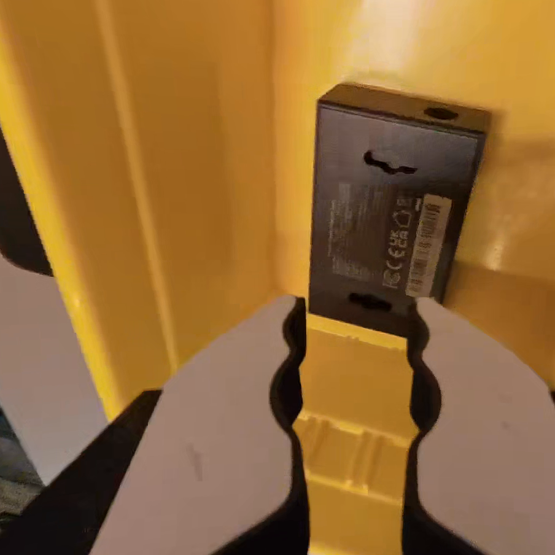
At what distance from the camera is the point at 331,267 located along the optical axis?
0.19m

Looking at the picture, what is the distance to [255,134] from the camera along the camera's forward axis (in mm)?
184

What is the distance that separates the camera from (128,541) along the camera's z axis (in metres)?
0.07

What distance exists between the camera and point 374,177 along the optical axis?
6.47 inches

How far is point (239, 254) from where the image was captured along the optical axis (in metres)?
0.19

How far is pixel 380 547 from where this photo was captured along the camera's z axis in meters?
0.15

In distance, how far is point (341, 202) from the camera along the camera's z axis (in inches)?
6.83

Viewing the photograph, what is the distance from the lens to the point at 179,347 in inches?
6.75

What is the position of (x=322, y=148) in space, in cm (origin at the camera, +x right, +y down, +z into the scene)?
(1.6, -4.0, 16.7)

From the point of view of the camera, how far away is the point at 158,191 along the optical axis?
5.72 inches
